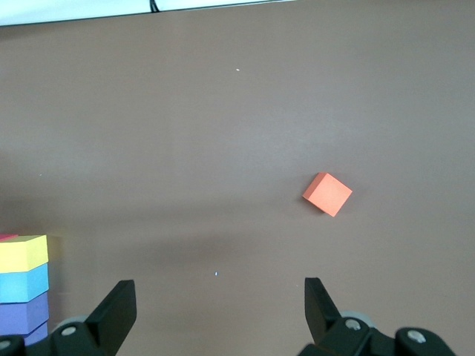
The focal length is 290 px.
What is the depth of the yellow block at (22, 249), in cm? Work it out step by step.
True size ≈ 7.1 cm
Endpoints: (22, 236), (24, 270)
Apparent size = √((24 − 22)² + (270 − 236)²) = 34 px
Depth = focal length × true size ÷ apparent size = 290 × 7.1 ÷ 34 = 60.6 cm
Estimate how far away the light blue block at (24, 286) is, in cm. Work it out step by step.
True size ≈ 6.0 cm
Endpoints: (21, 272), (27, 301)
Apparent size = √((27 − 21)² + (301 − 272)²) = 30 px
Depth = focal length × true size ÷ apparent size = 290 × 6.0 ÷ 30 = 58.0 cm
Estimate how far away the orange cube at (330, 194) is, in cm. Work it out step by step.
True size ≈ 7.1 cm
Endpoints: (312, 182), (343, 204)
Apparent size = √((343 − 312)² + (204 − 182)²) = 38 px
Depth = focal length × true size ÷ apparent size = 290 × 7.1 ÷ 38 = 54.2 cm
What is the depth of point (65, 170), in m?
0.61
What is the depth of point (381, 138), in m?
0.59
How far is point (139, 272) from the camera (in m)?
0.61
